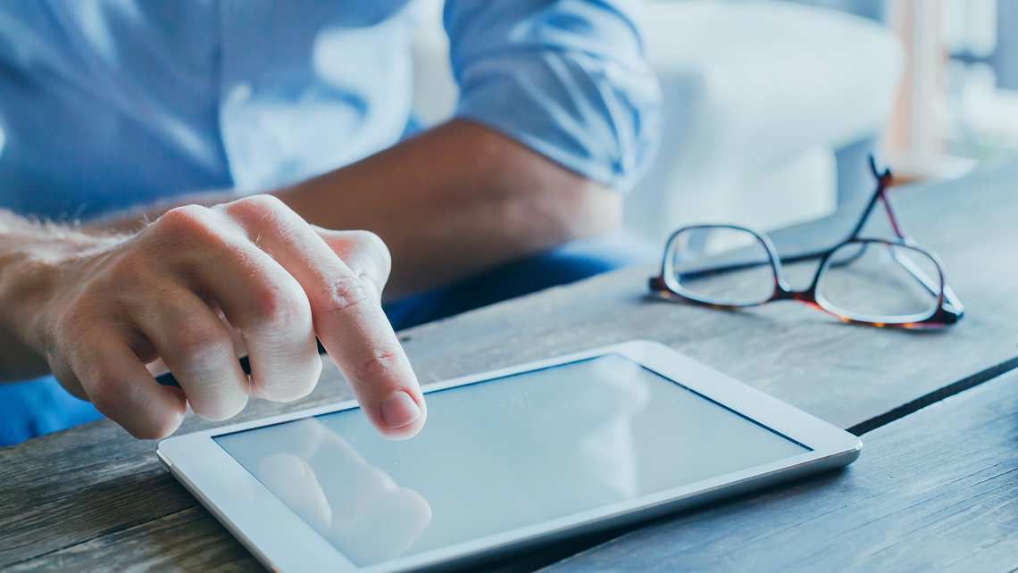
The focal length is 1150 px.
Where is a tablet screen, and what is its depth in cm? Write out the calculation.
Position in the image: (500, 456)
Endpoints: (268, 488), (805, 448)
Size in the image = √((805 − 268)² + (488 − 448)²) = 538 px
Actual size ≈ 17.1 cm
Distance = focal length × actual size ÷ size in the image = 1150 × 17.1 ÷ 538 = 36.6 cm
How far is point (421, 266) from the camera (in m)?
0.615
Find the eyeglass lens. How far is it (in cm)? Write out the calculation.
Position in the image: (880, 281)
Endpoints: (821, 279), (939, 283)
Size in the image = √((939 − 821)² + (283 − 279)²) = 118 px
Actual size ≈ 5.5 cm
Distance = focal length × actual size ÷ size in the image = 1150 × 5.5 ÷ 118 = 53.6 cm
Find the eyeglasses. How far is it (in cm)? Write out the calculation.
Position in the image: (837, 276)
Endpoints: (663, 263), (953, 291)
Size in the image = √((953 − 663)² + (291 − 263)²) = 291 px
Actual size ≈ 13.4 cm
Distance = focal length × actual size ÷ size in the image = 1150 × 13.4 ÷ 291 = 53.0 cm
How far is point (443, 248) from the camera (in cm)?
61.5
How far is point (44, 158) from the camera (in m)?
0.614
